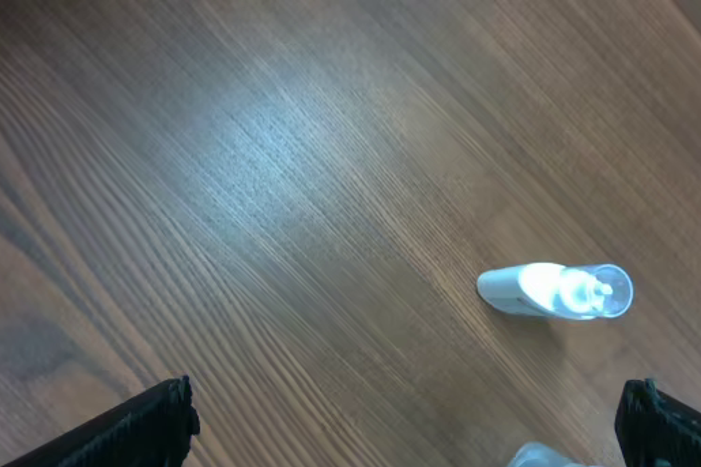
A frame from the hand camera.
- 0.9 inches: is the white bottle at (541,287) wider than that?
- yes
